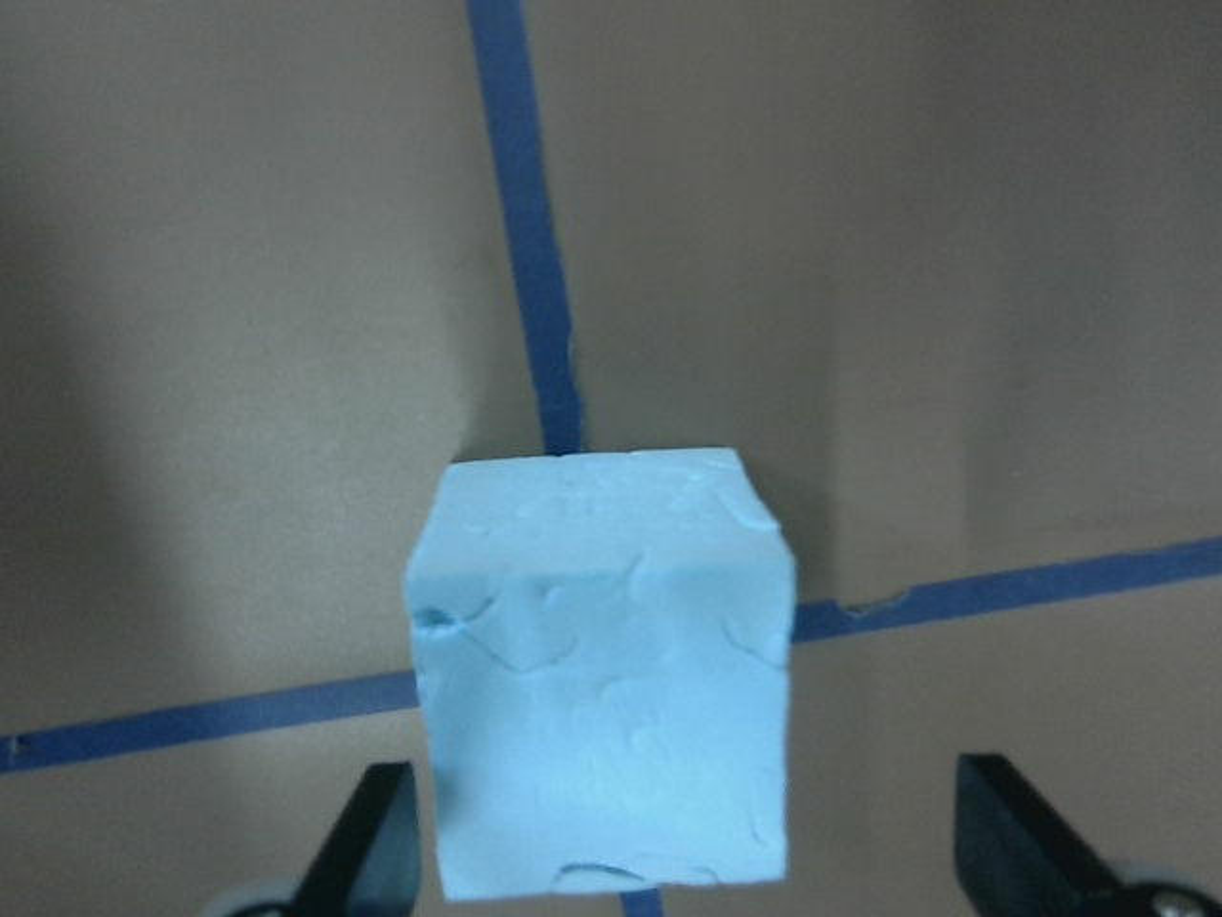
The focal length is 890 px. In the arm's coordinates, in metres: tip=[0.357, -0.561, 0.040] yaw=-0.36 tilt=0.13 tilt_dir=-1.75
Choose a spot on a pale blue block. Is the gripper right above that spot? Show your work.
Pale blue block: pixel (600, 600)
Spot straight below the gripper: (680, 778)
Offset right in the picture ≈ -0.013 m
Offset up in the picture ≈ 0.041 m
Picture right, in the arm's axes = (cos(yaw), sin(yaw)) = (cos(-0.36), sin(-0.36)) = (0.936, -0.352)
Picture up, in the arm's axes = (-sin(yaw), cos(yaw)) = (0.352, 0.936)
Move = offset right × picture right + offset up × picture up = -0.013 × (0.936, -0.352) + 0.041 × (0.352, 0.936) = (0.002, 0.043) m
Goal = tip + move = (0.357, -0.561) + (0.002, 0.043) = (0.359, -0.518) m
Length of the move = √(0.002² + 0.043²) = 0.043 m
Lined up (within 0.02 m)? 0.043 ≥ 0.02, so no
